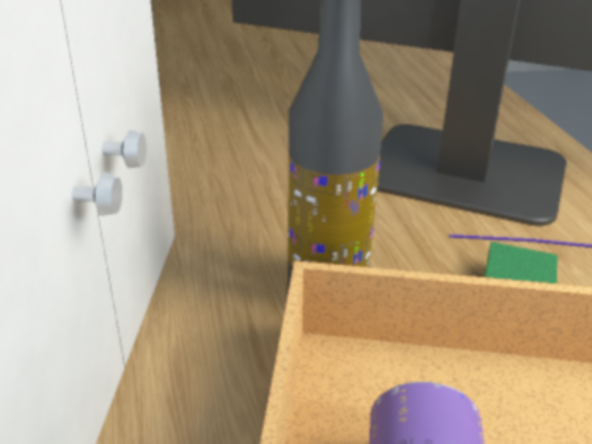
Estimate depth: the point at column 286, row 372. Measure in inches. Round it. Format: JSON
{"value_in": 18}
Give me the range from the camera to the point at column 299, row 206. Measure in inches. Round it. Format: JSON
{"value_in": 22}
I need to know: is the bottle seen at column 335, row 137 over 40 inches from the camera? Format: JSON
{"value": false}
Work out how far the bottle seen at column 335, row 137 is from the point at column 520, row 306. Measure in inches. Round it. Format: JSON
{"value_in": 8}
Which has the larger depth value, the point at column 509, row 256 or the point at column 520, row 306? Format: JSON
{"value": "point at column 509, row 256"}
